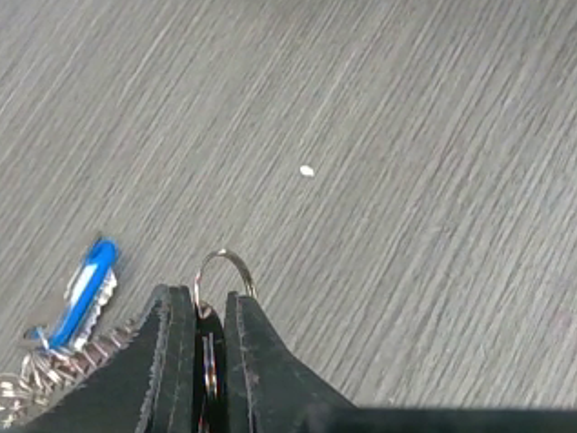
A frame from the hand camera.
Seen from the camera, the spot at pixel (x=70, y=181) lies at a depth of 29 cm.
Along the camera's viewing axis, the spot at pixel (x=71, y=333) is 26 cm out.
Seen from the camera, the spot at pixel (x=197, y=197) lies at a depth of 27 cm.
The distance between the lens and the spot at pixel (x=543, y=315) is 23 cm.
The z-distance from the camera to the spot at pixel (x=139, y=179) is 28 cm.
